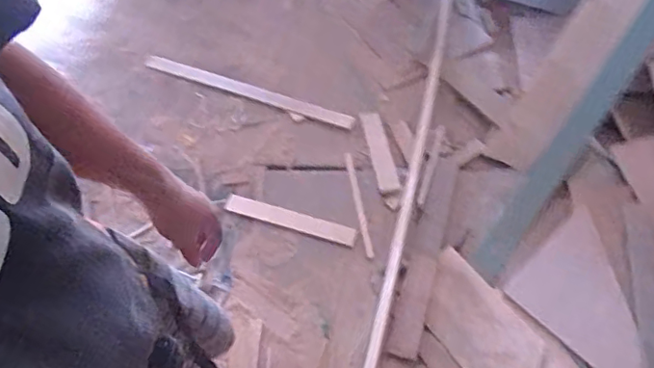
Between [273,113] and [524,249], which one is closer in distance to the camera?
[524,249]

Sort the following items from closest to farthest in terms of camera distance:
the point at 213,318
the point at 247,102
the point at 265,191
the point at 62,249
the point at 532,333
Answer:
the point at 62,249
the point at 213,318
the point at 532,333
the point at 265,191
the point at 247,102

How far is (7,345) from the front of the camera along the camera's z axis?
25.8cm

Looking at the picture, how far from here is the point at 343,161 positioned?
1588 millimetres

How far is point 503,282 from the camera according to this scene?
1.393 meters

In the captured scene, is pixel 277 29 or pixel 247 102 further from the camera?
pixel 277 29

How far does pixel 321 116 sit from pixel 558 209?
0.722 metres

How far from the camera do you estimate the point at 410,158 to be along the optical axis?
1.619 meters

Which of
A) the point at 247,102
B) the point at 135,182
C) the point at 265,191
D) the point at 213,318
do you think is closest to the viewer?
the point at 135,182

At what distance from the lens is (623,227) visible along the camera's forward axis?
4.496ft

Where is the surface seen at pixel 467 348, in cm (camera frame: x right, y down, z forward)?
(33.8, 39.5, 132.5)

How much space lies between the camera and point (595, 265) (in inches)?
53.66

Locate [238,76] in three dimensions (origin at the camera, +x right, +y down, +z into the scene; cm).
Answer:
(-29.7, -36.0, 180.2)

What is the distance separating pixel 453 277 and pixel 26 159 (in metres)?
1.261

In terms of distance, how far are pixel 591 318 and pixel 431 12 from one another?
3.608 feet

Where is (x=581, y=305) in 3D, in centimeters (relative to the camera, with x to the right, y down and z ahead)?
(61.2, 29.3, 133.3)

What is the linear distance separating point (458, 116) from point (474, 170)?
0.197 m

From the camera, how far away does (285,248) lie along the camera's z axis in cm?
146.7

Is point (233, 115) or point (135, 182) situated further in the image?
point (233, 115)

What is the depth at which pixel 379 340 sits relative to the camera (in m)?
1.352

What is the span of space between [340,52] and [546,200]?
0.808m

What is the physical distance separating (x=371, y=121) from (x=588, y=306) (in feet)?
2.534

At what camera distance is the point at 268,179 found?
1568 mm
